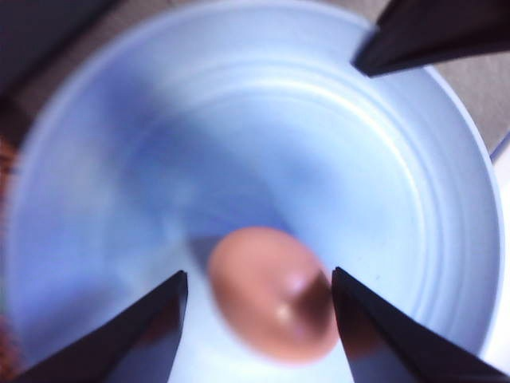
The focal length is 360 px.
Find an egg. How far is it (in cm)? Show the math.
Pixel: (275, 295)
Endpoints: (243, 228), (305, 362)
Size in pixels = sqrt((305 - 243)**2 + (362 - 228)**2) = 148 px
Actual size ~ 5.1 cm
Distance from the camera = focal length * actual size / size in pixels = 360 * 5.1 / 148 = 12.4 cm
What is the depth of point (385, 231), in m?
0.189
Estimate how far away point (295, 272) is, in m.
0.124
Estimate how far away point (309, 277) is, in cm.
12.5
